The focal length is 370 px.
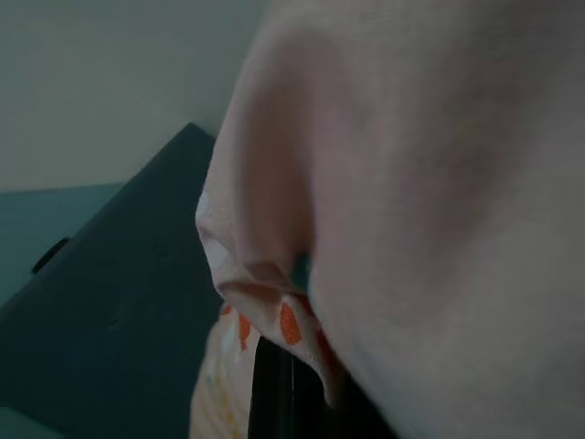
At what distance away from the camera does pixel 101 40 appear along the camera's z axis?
2.653ft

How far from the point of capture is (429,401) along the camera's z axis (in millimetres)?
57

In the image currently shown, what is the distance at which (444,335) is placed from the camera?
5.5 cm

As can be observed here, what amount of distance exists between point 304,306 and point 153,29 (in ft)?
2.976

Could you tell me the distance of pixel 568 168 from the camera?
0.051m

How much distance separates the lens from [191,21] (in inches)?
31.80

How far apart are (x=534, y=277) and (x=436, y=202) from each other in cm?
1.6

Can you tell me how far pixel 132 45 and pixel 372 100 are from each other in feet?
3.009

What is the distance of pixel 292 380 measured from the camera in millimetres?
68

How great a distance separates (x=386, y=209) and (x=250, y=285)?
32 mm

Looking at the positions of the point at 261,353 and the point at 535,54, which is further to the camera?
the point at 261,353

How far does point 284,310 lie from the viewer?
0.237 ft

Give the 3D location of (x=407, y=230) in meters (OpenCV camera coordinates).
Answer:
(0.018, 0.002, 0.058)

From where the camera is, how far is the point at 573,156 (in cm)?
5.0

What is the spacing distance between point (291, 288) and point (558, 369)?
0.143ft

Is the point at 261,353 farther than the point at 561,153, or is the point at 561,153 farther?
the point at 261,353

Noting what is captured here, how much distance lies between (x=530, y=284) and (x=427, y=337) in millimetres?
17

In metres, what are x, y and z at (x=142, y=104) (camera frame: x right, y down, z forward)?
(-0.362, -0.266, 0.889)

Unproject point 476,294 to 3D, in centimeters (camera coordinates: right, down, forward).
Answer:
(2.6, 1.1, 5.2)

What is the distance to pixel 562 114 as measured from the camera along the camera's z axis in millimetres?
53
